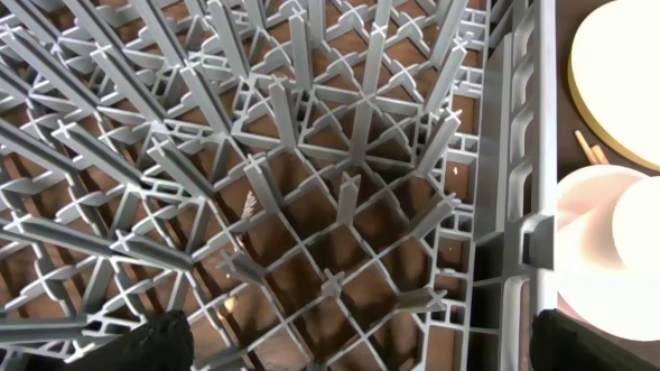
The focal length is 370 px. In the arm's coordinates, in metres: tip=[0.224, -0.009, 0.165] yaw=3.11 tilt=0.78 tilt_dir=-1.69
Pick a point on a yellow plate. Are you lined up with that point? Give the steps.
Yellow plate: pixel (635, 77)
Where the gripper would land, going straight down: (335, 327)
Gap right in the image ~ 0.271 m
Gap up in the image ~ 0.219 m
Image right, in the arm's axes = (cos(yaw), sin(yaw)) = (cos(3.11), sin(3.11)) = (-1.000, 0.032)
Image up, in the arm's axes = (-sin(yaw), cos(yaw)) = (-0.032, -1.000)
Move = gap right * image right + gap up * image up = 0.271 * (-1.000, 0.032) + 0.219 * (-0.032, -1.000) = (-0.278, -0.210) m
Target = tip + move = (0.224, -0.009) + (-0.278, -0.210) = (-0.054, -0.219) m
Distance to move = sqrt((-0.278)**2 + (-0.210)**2) = 0.348 m
Lined up (within 0.02 m)? 0.348 >= 0.02, so no
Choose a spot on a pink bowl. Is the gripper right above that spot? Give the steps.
Pink bowl: pixel (588, 244)
Where the gripper would land, going straight down: (335, 327)
Gap right in the image ~ 0.156 m
Gap up in the image ~ 0.050 m
Image right, in the arm's axes = (cos(yaw), sin(yaw)) = (cos(3.11), sin(3.11)) = (-1.000, 0.032)
Image up, in the arm's axes = (-sin(yaw), cos(yaw)) = (-0.032, -1.000)
Move = gap right * image right + gap up * image up = 0.156 * (-1.000, 0.032) + 0.050 * (-0.032, -1.000) = (-0.158, -0.045) m
Target = tip + move = (0.224, -0.009) + (-0.158, -0.045) = (0.066, -0.054) m
Distance to move = sqrt((-0.158)**2 + (-0.045)**2) = 0.164 m
Lined up (within 0.02 m)? 0.164 >= 0.02, so no
